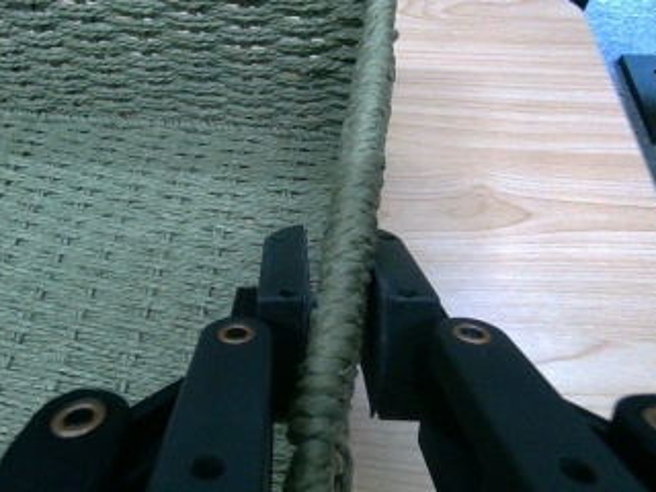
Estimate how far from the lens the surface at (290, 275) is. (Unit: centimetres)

It's 8.6 centimetres away.

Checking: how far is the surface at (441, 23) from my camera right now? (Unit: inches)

11.8 inches from the camera.

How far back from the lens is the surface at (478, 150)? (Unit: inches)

The surface at (478, 150) sits about 9.5 inches away.

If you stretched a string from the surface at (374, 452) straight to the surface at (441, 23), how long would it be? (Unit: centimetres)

About 26.7 centimetres.

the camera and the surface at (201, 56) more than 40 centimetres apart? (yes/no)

no

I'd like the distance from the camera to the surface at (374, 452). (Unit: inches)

I'd estimate 6.4 inches.

